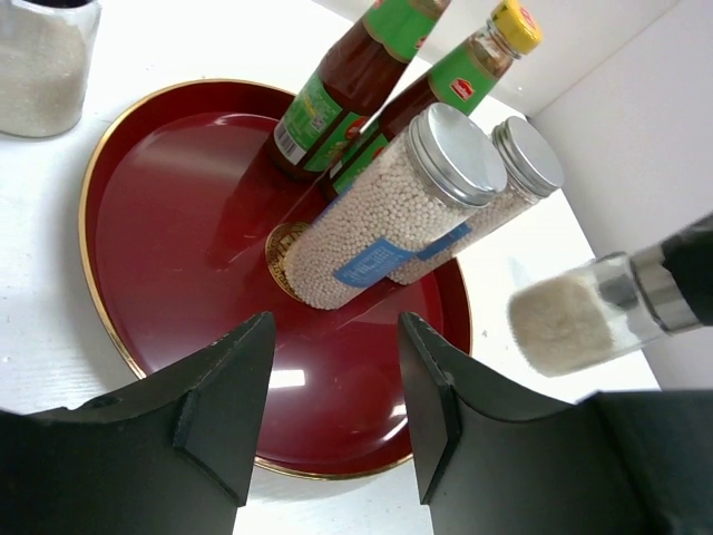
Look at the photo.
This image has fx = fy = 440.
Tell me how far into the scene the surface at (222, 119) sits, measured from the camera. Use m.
About 0.339 metres
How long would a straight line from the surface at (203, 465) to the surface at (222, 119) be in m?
About 0.308 metres
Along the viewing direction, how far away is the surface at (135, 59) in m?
About 0.320 metres
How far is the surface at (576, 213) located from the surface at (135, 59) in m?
About 0.746 metres
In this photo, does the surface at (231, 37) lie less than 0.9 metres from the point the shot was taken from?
Yep
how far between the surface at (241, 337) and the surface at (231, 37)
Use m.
About 0.377 metres
